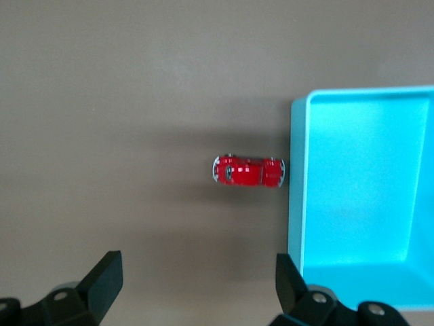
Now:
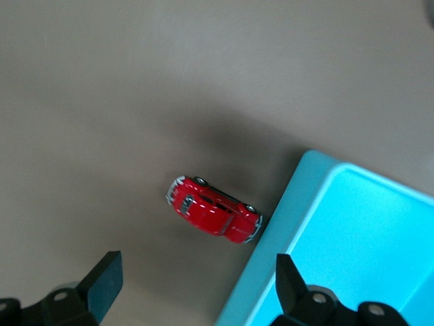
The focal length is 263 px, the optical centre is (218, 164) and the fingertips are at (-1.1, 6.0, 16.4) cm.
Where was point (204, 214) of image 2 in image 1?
[243, 175]
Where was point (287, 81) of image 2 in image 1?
[258, 63]
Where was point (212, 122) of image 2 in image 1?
[220, 113]
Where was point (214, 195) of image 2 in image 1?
[244, 160]
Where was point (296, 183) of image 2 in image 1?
[294, 128]
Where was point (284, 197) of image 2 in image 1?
[291, 142]
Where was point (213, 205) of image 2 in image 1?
[246, 166]
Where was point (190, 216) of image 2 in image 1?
[234, 181]
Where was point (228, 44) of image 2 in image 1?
[208, 57]
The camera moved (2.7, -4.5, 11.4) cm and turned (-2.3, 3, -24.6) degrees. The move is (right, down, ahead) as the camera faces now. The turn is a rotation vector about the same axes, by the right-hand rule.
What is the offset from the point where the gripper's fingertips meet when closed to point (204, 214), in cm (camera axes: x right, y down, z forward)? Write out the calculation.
Match in image 1: (243, 175)
Lens distortion: small
Corrected for the turn = (243, 175) rotated by (2.3, -3, 24.6) degrees = (225, 171)
Disparity in y = 171 - 214 = -43 px
Pixels from centre = 171 - 164 = 7 px
Depth = (focal length * move down - pixels from centre * move ahead) / disparity = (263 * (-4.5) - 7 * 11.4) / (-43) = (-1183.5 - 79.8) / (-43) = -1263.3 / (-43) = 29.4 cm
Right of the camera = (x - centre x) * depth / focal length = (204 - 218) * 29.4 / 263 = -1.6 cm
Down from the camera = (y - centre y) * depth / focal length = (214 - 164) * 29.4 / 263 = 5.6 cm
From the fingertips = (right, down, depth) - fingertips = (-1.6, 5.6, 29.4) - (-1.1, 6.0, 16.4) = (-0.5, -0.4, 13.0) cm
Is that point where the fingertips would close? no
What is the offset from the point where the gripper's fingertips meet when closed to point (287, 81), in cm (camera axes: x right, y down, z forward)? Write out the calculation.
Match in image 1: (258, 63)
Lens distortion: small
Corrected for the turn = (258, 63) rotated by (2.3, -3, 24.6) degrees = (286, 75)
Disparity in y = 75 - 81 = -6 px, too small to triangulate
Estimated depth ~ 28.5 cm
Right of the camera = (x - centre x) * depth / focal length = (287 - 218) * 28.5 / 263 = 7.5 cm
Down from the camera = (y - centre y) * depth / focal length = (81 - 164) * 28.5 / 263 = -9.0 cm
From the fingertips = (right, down, depth) - fingertips = (7.5, -9.0, 28.5) - (-1.1, 6.0, 16.4) = (8.6, -15.0, 12.1) cm
Is that point where the fingertips would close? no
